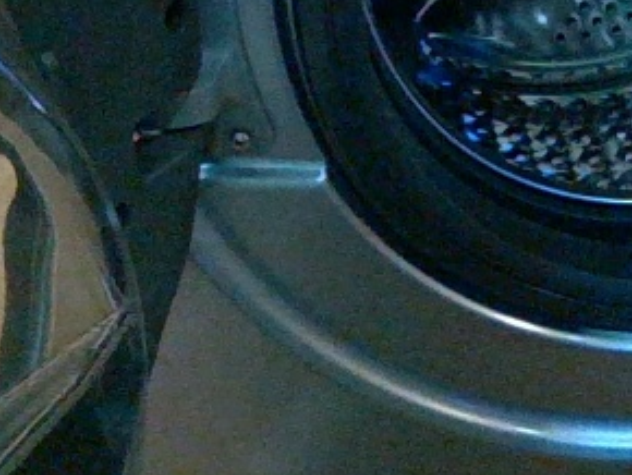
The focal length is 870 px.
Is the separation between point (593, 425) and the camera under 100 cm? Yep
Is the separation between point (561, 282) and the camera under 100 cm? Yep
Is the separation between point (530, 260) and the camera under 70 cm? Yep
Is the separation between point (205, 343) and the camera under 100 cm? Yep
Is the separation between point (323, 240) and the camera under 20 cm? Nope
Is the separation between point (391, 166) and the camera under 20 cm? Nope
